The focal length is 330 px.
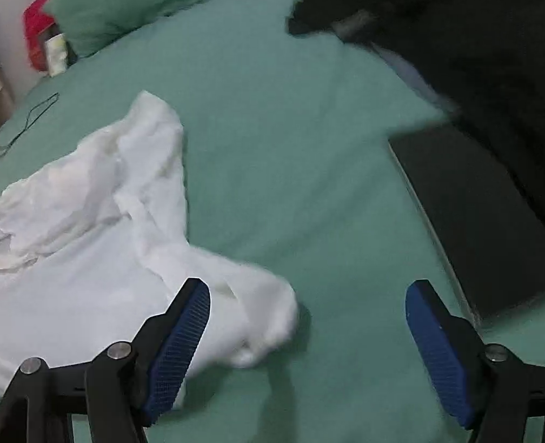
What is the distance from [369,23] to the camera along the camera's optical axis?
0.323 metres

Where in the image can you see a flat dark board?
(478, 215)

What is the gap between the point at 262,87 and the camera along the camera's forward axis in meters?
0.377

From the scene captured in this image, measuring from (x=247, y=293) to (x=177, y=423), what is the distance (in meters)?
0.099

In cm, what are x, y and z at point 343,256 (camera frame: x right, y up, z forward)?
(4.4, -2.3, 20.7)

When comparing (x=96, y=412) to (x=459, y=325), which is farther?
(x=459, y=325)

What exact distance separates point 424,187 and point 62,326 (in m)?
0.308

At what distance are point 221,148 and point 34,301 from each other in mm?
249

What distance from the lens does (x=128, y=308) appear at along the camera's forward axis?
224mm

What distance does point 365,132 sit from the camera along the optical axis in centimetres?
26.9

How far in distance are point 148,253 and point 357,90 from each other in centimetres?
24.8

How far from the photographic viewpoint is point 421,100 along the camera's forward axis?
10.66 inches

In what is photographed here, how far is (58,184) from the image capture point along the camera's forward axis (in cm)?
30.9

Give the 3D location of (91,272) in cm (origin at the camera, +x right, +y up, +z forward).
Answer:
(-16.0, -4.6, 26.0)

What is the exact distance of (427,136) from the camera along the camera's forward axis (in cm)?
23.8

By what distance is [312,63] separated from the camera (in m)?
0.379

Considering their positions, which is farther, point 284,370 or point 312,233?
point 312,233

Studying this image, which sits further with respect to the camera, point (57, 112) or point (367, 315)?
point (57, 112)
